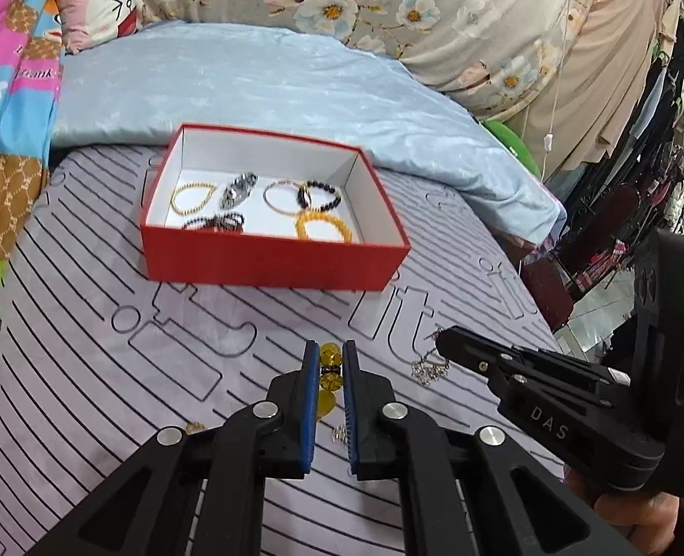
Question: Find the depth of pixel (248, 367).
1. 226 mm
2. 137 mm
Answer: 1. 226 mm

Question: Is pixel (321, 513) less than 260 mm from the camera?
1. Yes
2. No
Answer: 1. Yes

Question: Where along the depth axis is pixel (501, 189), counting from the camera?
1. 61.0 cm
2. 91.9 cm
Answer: 1. 61.0 cm

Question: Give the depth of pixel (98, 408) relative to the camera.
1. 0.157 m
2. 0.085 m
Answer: 1. 0.157 m

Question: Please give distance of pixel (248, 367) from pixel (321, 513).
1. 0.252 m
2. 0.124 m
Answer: 2. 0.124 m

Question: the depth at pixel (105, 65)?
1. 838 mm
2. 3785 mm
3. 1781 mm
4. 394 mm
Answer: 4. 394 mm

